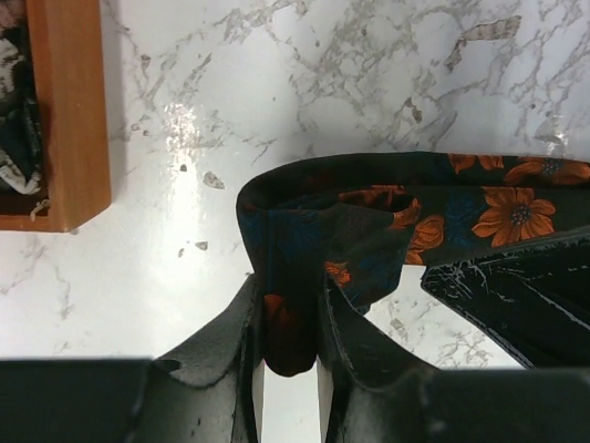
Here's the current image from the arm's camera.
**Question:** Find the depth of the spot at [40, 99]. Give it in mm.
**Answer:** 152 millimeters or so.

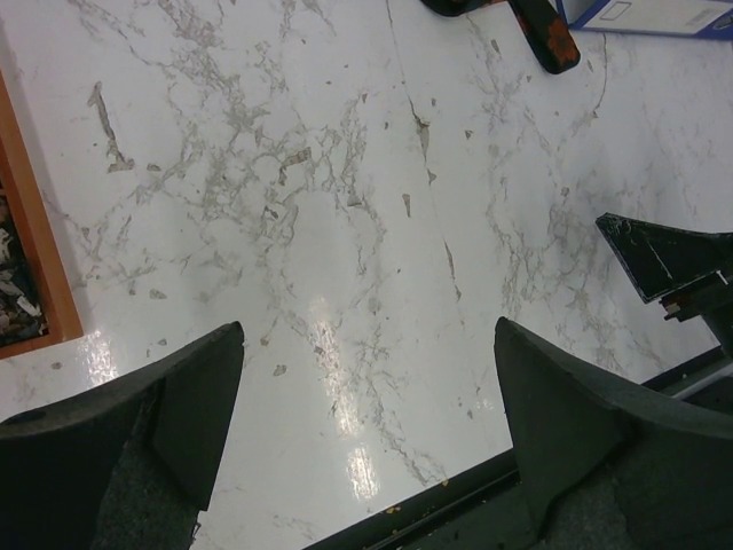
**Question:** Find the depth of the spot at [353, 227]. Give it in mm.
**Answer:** 374 millimeters or so.

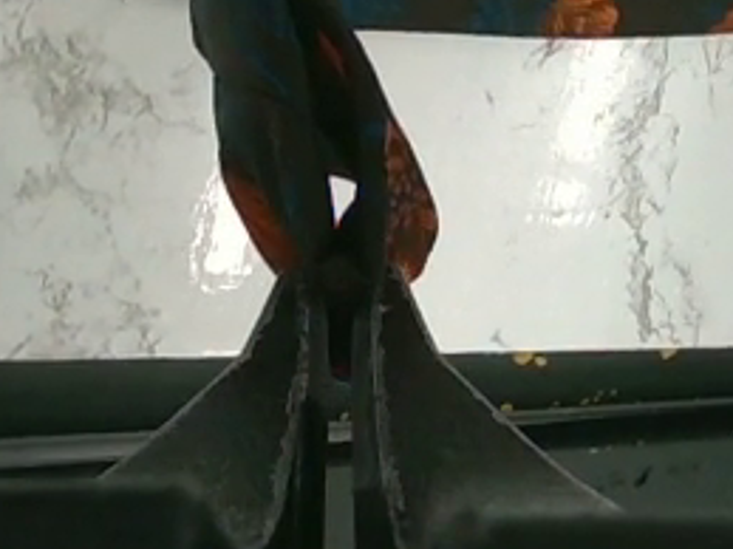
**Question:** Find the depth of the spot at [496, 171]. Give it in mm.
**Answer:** 310 millimeters or so.

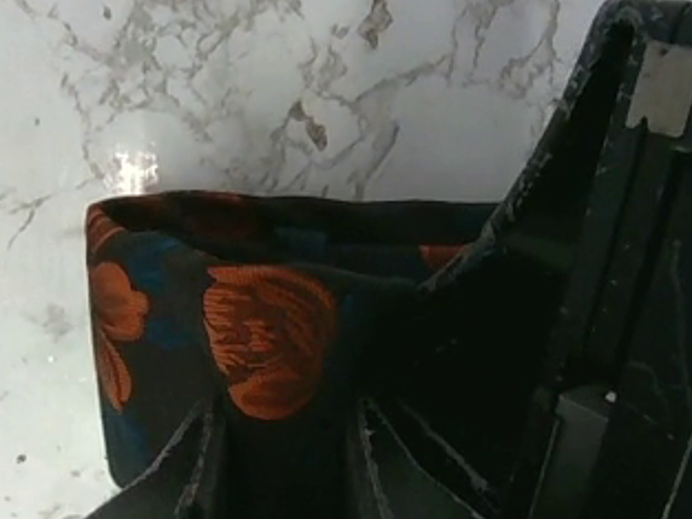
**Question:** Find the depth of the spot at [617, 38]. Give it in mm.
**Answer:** 117 millimeters or so.

